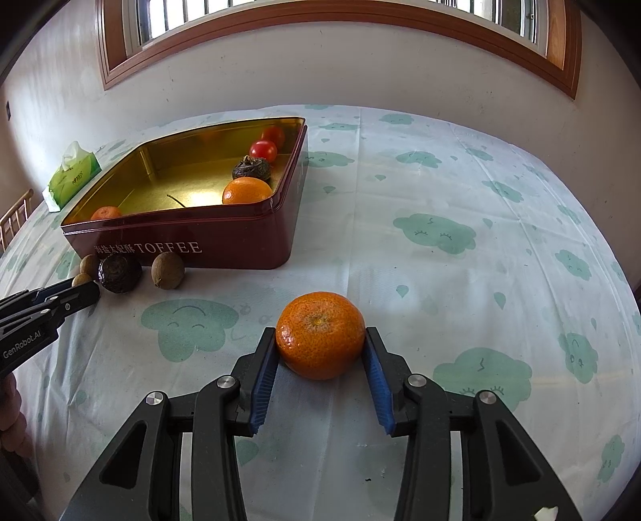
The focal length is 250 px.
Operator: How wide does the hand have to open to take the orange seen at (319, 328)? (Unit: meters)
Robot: 0.04 m
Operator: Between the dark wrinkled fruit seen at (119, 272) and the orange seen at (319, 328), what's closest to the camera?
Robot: the orange
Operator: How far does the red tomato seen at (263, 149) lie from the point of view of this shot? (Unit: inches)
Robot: 9 in
